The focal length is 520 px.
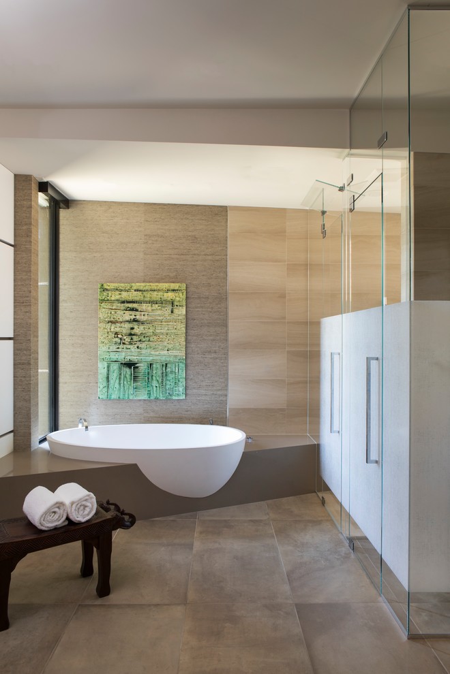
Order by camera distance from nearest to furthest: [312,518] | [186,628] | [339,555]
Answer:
[186,628] < [339,555] < [312,518]

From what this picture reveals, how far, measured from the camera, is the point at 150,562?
9.66 feet

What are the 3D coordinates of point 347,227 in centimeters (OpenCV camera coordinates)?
(77, -69, 325)

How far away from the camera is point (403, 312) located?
7.49 feet

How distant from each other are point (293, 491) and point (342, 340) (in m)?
1.49

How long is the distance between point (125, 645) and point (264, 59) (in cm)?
289

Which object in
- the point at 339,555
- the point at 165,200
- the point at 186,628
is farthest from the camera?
the point at 165,200

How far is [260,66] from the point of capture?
2.81 meters

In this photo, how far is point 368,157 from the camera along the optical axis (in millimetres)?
2889

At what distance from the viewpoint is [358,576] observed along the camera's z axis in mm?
2785

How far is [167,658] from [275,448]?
2226 millimetres

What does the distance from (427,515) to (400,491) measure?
149mm

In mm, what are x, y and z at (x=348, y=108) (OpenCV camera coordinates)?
(796, -1472, 3316)

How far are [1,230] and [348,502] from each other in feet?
10.1

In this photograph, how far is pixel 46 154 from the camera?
3.59 meters

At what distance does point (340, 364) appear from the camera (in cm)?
347

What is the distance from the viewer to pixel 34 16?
240 cm

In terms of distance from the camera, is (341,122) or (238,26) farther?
(341,122)

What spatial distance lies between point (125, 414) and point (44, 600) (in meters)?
2.35

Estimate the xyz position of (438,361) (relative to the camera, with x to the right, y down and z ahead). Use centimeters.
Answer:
(92, 10, 222)

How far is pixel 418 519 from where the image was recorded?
222 centimetres

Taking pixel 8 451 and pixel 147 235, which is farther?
pixel 147 235

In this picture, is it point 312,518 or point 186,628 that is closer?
point 186,628
